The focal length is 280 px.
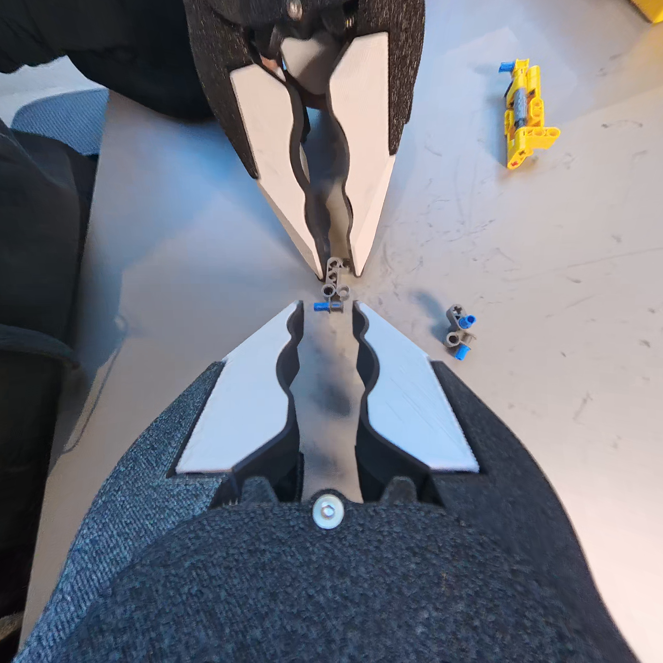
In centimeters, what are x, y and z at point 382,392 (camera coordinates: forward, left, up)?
(8.2, -1.5, -1.8)

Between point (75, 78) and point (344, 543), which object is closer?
point (344, 543)

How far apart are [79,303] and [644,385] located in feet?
1.140

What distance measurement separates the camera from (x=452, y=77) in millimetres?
204

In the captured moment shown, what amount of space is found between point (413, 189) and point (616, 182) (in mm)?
124

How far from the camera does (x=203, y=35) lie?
0.113 meters

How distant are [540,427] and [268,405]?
5.95 inches

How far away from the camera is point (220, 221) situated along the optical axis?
196 mm

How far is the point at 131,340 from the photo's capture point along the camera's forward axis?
0.183m

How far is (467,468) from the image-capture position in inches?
2.48

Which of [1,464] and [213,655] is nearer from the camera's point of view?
[213,655]

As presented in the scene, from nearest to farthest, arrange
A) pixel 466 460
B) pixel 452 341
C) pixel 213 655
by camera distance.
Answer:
1. pixel 213 655
2. pixel 466 460
3. pixel 452 341

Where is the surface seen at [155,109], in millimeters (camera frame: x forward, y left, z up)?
(220, 139, 175)

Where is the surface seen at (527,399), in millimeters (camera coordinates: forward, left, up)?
(153, -108, -37)

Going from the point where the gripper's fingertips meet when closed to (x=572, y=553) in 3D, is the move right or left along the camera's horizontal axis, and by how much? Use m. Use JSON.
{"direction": "right", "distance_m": 0.043}

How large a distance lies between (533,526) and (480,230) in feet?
0.554

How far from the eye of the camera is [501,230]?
0.175 m

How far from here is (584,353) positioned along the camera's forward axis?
15.5 centimetres

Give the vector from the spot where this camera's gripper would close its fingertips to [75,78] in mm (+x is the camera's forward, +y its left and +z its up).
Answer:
(174, 300, 282)

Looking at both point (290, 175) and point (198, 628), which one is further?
point (290, 175)

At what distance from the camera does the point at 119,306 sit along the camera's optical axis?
0.189 metres

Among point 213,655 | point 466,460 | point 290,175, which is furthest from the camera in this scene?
point 290,175

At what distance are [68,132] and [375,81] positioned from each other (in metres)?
0.390

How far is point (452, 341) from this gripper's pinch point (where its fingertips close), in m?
0.073

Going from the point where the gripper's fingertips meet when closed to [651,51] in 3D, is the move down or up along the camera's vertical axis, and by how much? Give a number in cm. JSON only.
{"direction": "up", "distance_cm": 17.8}

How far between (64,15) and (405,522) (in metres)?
0.362

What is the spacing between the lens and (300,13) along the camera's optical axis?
0.105 m
